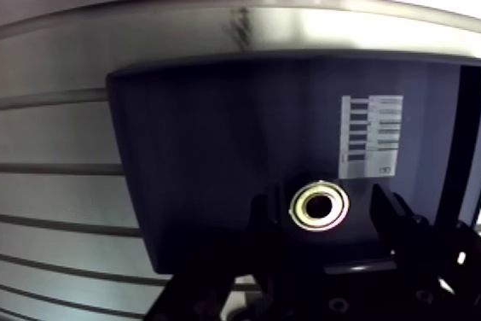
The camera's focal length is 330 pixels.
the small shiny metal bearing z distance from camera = 192mm
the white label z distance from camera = 173mm
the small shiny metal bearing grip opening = 35mm
